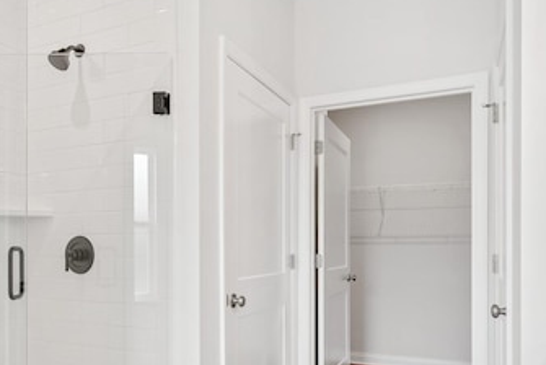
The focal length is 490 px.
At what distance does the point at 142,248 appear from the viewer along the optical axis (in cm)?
207

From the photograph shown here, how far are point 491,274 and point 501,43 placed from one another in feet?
3.75

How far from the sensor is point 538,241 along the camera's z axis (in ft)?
4.79

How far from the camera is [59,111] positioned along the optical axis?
217cm

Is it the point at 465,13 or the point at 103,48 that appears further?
the point at 465,13

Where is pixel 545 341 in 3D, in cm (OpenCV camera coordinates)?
(75, 45, 142)

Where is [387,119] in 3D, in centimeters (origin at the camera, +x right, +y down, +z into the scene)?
(104, -56, 485)

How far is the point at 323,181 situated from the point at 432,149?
1.89m

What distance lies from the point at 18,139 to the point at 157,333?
105 cm

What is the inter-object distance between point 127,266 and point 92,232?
0.23 m

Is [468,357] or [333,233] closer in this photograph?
[333,233]

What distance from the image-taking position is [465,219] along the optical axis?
4.55 metres

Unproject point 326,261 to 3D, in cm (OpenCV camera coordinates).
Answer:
(34, 53, 321)

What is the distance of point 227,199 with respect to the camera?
2229mm

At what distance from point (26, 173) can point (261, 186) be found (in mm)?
1189

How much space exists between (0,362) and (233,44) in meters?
1.82

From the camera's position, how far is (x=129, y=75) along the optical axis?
2.12 metres

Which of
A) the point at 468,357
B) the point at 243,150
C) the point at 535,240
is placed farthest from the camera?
the point at 468,357

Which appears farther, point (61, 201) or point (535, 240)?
point (61, 201)

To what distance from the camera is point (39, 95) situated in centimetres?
218

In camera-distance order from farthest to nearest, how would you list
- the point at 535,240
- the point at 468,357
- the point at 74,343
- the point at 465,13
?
the point at 468,357 → the point at 465,13 → the point at 74,343 → the point at 535,240

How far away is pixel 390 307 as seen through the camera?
4.68 m

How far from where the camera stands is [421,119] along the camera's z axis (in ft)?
15.6
